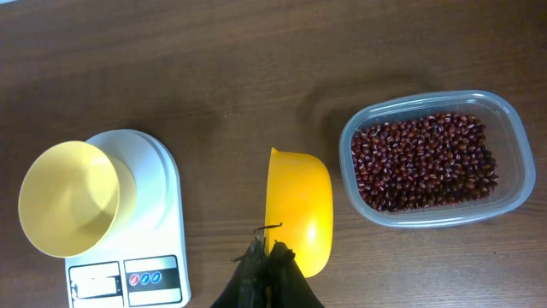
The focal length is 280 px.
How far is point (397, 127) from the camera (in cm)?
29.1
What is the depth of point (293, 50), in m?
0.373
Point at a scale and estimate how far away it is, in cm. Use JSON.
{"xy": [167, 201], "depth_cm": 32.8}
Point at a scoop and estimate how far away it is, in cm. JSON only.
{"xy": [299, 210], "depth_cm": 11.4}
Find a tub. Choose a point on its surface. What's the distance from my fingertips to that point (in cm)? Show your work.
Where the fingertips would meet: pixel (270, 255), depth ≈ 9.5 cm
Tub: pixel (513, 128), depth ≈ 24.8 cm
Forward = object depth − fingertip depth = 24.8 − 9.5 = 15.3 cm
Right of the fingertips ≈ 21.9 cm
Down from the fingertips ≈ -5.7 cm
Straight-line distance = √(forward² + right² + down²) = √(15.3² + 21.9² + (-5.7)²) = 27.3 cm
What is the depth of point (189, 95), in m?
0.382
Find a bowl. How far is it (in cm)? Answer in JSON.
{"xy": [69, 198], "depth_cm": 33.1}
